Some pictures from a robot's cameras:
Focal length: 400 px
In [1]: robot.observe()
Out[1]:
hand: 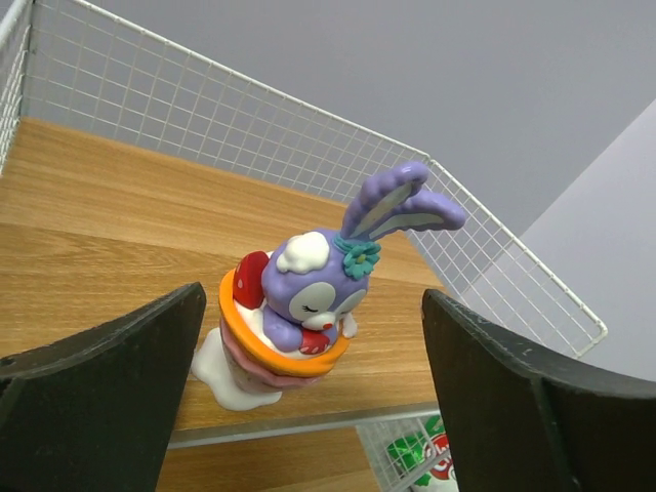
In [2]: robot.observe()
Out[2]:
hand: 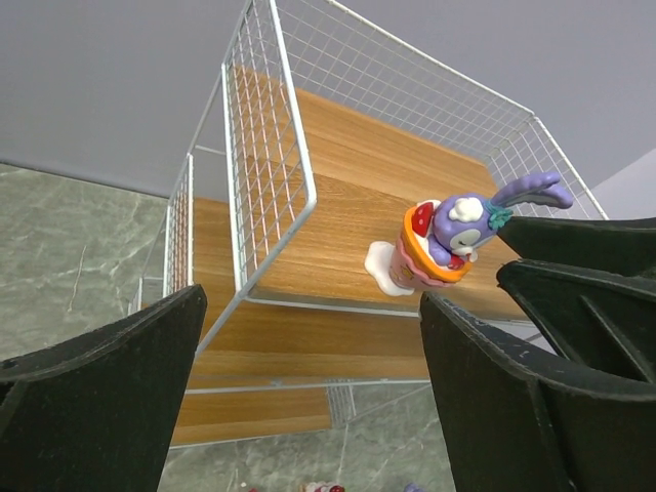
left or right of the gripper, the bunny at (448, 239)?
The answer is right.
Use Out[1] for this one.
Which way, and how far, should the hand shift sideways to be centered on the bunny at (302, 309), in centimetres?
0.1 cm left, more or less.
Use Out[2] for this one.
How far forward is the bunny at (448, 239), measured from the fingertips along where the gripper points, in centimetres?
Estimated 5.2 cm.
